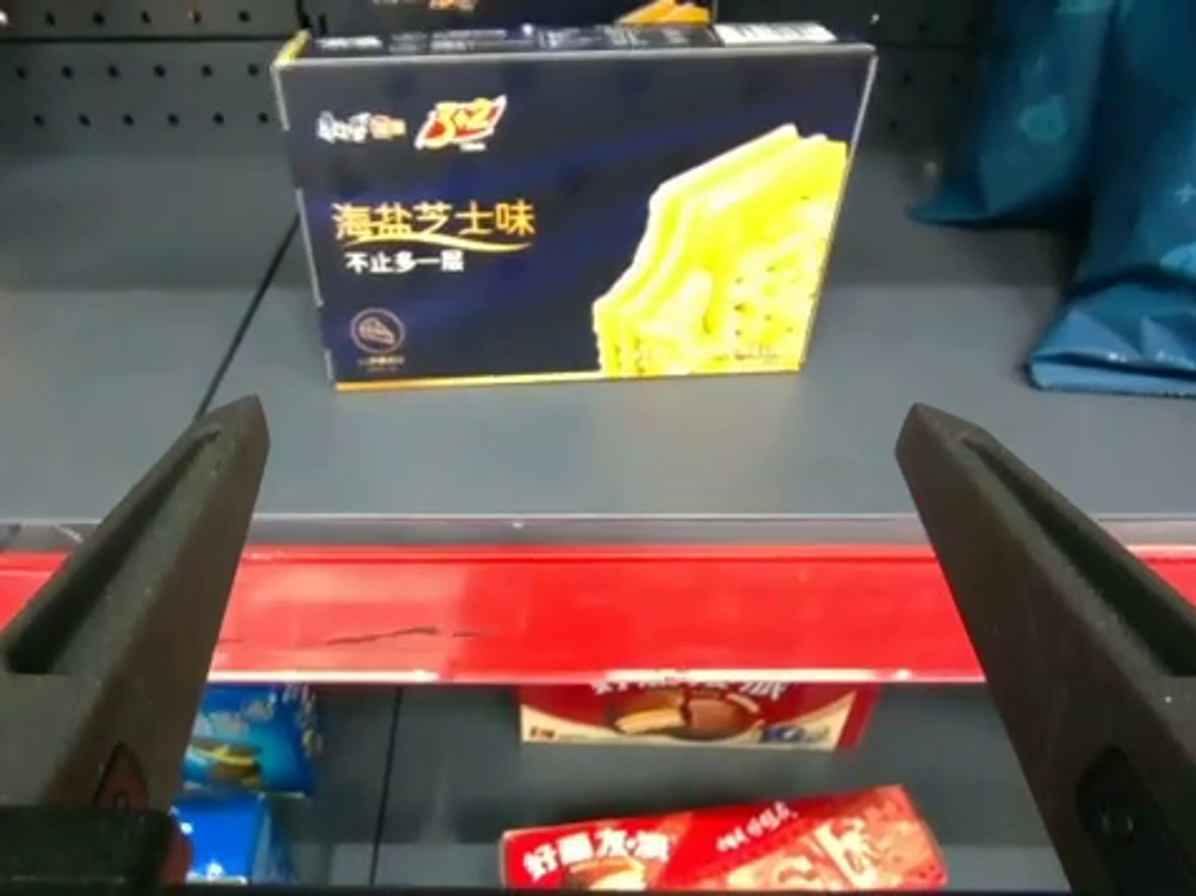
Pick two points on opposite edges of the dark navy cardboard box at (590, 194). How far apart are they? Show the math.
Real size ≈ 15.8 cm
Edges: (298, 207), (847, 184)
Apparent size = sqrt((847 - 298)^2 + (207 - 184)^2) = 549 px
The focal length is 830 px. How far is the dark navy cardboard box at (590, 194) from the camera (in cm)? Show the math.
Distance = focal length * real size / apparent size = 830 * 15.8 / 549 = 23.9 cm
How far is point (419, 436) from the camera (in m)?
0.256
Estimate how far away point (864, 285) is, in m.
0.325
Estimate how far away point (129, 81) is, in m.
0.423
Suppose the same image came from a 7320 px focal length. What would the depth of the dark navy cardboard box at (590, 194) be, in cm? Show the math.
Distance = focal length * real size / apparent size = 7320 * 15.8 / 549 = 210.7 cm
